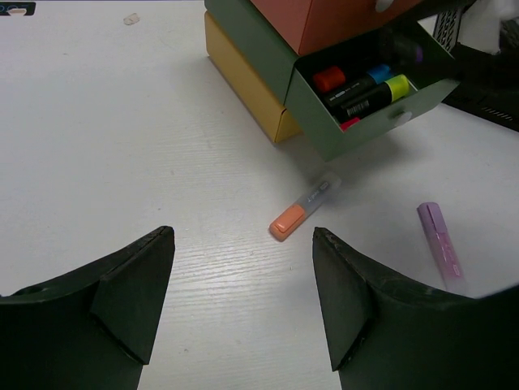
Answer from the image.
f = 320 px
**Sideways, where's the orange-capped highlighter compared to the fingertips (inches)?**
right by 2.1 inches

**If I wanted my jaws lined up with the purple marker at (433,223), how far would I slide sideways (inches)?**
right by 9.1 inches

**How far forward along the approach axis does the orange-capped highlighter sit relative to the gripper's fingertips (inches)?**
5.7 inches

**Tool tip moves 4.3 inches along its heading. Still short of the purple marker afterwards? Yes or no?**
yes

